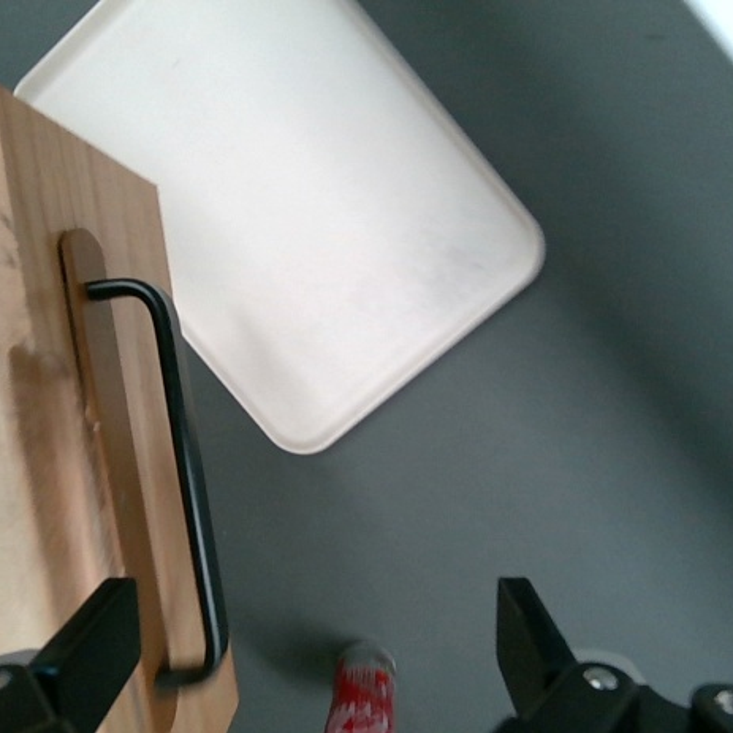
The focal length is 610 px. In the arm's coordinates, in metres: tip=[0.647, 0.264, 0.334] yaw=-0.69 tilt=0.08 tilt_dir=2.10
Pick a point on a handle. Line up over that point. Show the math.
Handle: at (154, 296)
Spot straight below the gripper: (370, 400)
Gap right in the image ≈ -0.055 m
Gap up in the image ≈ 0.076 m
Image right, in the arm's axes = (cos(yaw), sin(yaw)) = (cos(-0.69), sin(-0.69)) = (0.771, -0.637)
Image up, in the arm's axes = (-sin(yaw), cos(yaw)) = (0.637, 0.771)
Move = gap right × image right + gap up × image up = -0.055 × (0.771, -0.637) + 0.076 × (0.637, 0.771) = (0.006, 0.094) m
Target = tip + move = (0.647, 0.264) + (0.006, 0.094) = (0.653, 0.358) m
Length of the move = √(0.006² + 0.094²) = 0.094 m
Lined up before moving (within 0.02 m)? 0.094 ≥ 0.02, so no
